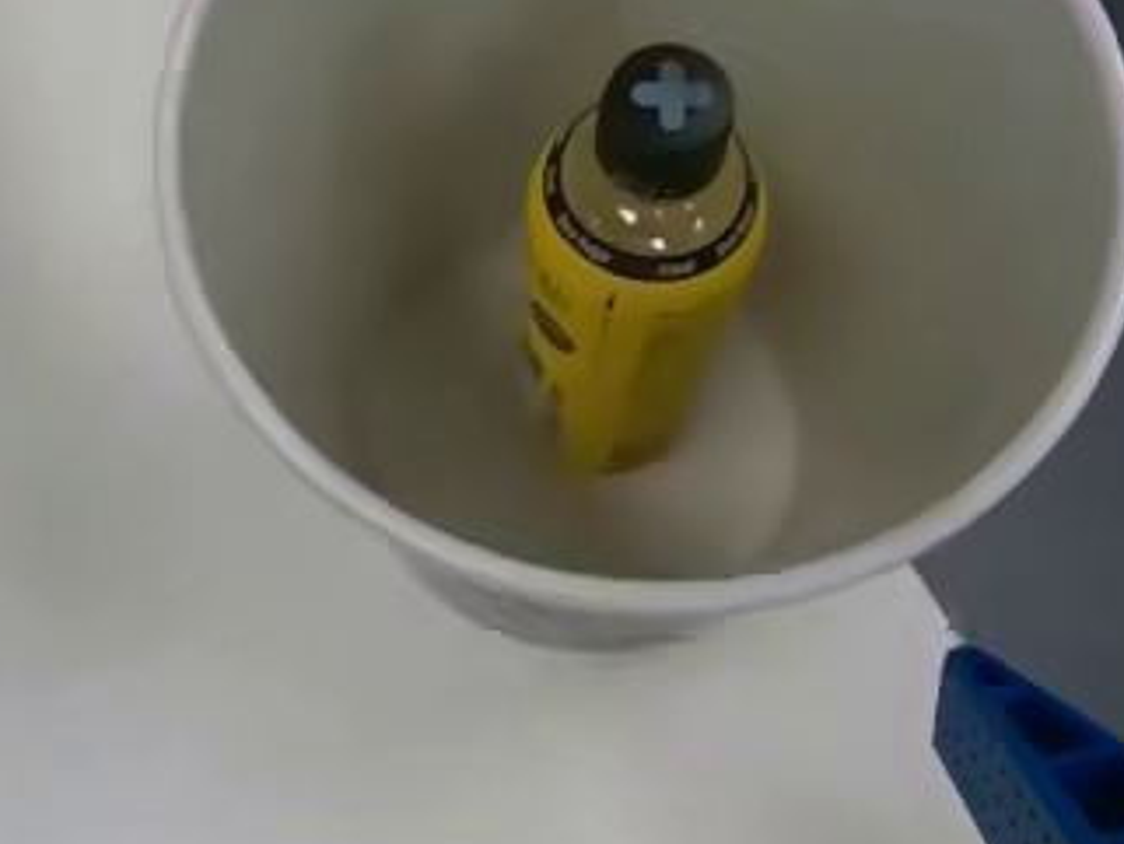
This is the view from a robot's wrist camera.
the cap at pixel (656, 120) grasp width	31 mm
Euclidean the bottle at pixel (639, 229)–the cap at pixel (656, 120)	34 mm
